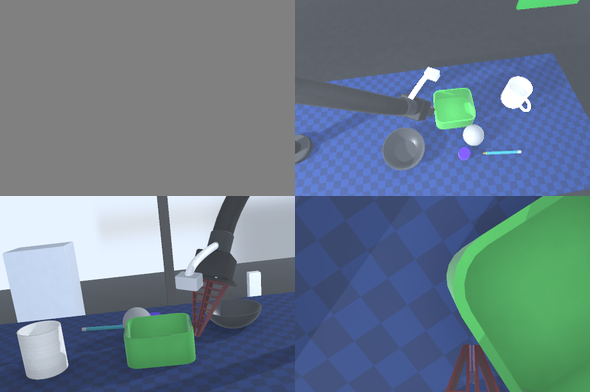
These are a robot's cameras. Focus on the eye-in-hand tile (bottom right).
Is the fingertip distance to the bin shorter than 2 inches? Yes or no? no
